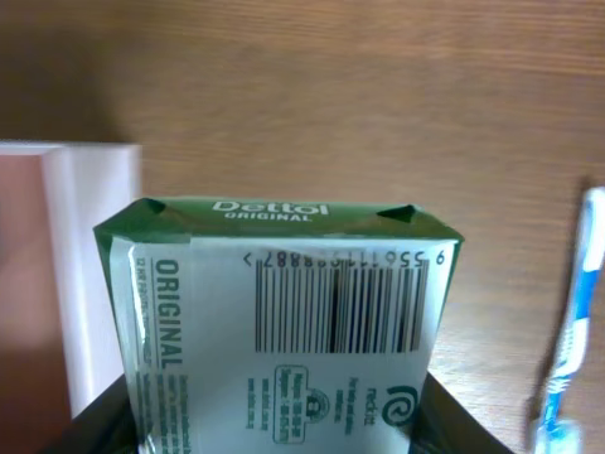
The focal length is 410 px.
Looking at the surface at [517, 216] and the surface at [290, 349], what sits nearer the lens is the surface at [290, 349].
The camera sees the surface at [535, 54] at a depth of 25 cm.
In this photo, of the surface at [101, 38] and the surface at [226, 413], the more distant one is the surface at [101, 38].
